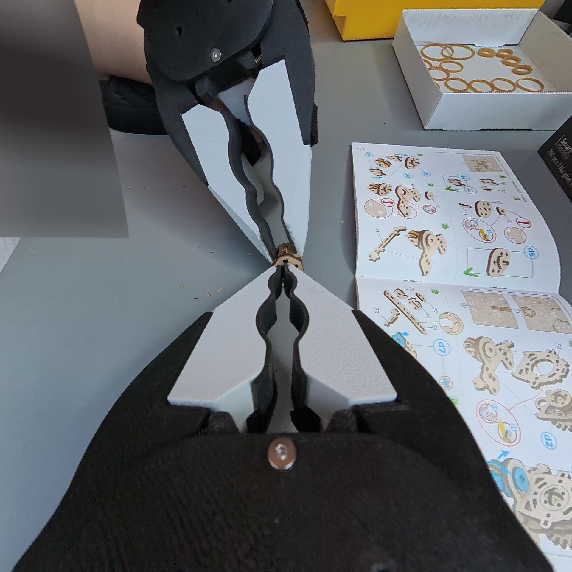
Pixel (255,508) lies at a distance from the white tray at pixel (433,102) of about 12.8 in.
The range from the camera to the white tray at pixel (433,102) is 9.1 in.
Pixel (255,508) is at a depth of 1.7 in.
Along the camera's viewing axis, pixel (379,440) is 2.1 in out.
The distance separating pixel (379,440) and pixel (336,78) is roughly 14.9 in.
